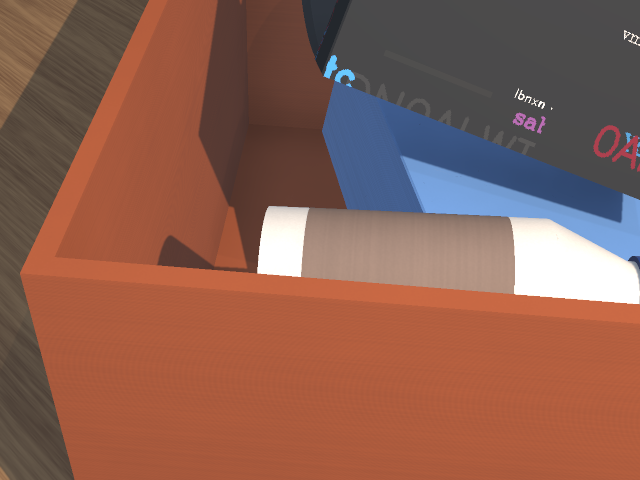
> Would you say the point at (371,237) is behind the point at (495,168), depth-wise, from the camera's view?
No
> Length of the straight line joining the point at (310,84) and the point at (500,37)? Use a full sentence.
The 3D distance between the point at (310,84) and the point at (500,37) comes to 12.8 inches.
> how far away is the point at (197,93) from the camera in this shot
Use a full sentence.
The point at (197,93) lies at roughly 18.6 inches from the camera.
> Quick one: depth of the point at (310,84)? Use a full sentence.
Looking through the camera, the point at (310,84) is about 26.3 inches away.
> I'm trying to tell which is farther from the camera, the point at (290,39) or the point at (500,37). Use a full sentence.
Of the point at (290,39) and the point at (500,37), the one with the larger depth is the point at (290,39).
> I want to know how far the point at (159,407) is from the camera. Use a full sentence.
The point at (159,407) appears at a camera distance of 11.7 inches.
> What distance separates the point at (159,407) from the point at (197,93)? Use a full sentence.
The real-world distance between the point at (159,407) and the point at (197,93) is approximately 8.6 inches.
